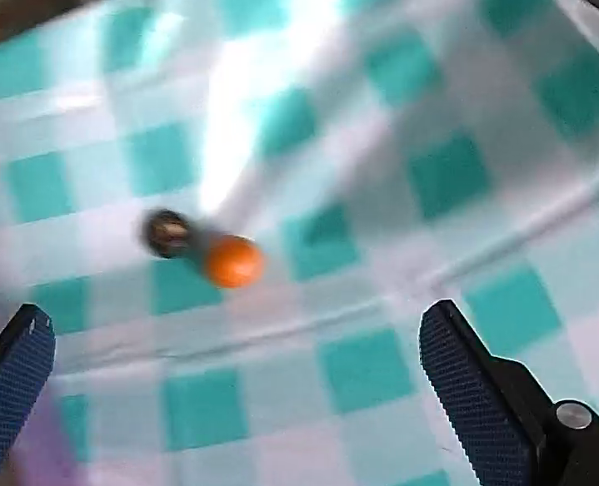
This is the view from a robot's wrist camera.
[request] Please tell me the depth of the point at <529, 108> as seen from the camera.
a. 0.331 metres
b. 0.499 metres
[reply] a.
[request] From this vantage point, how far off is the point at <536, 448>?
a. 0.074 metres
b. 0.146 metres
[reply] a.
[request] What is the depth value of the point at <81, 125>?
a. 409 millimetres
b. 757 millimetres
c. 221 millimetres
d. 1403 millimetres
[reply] a.
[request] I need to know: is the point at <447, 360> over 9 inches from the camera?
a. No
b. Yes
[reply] a.
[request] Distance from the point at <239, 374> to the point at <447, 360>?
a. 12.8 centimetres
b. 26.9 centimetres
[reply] b.
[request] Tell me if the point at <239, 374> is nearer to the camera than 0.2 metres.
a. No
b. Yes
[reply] a.
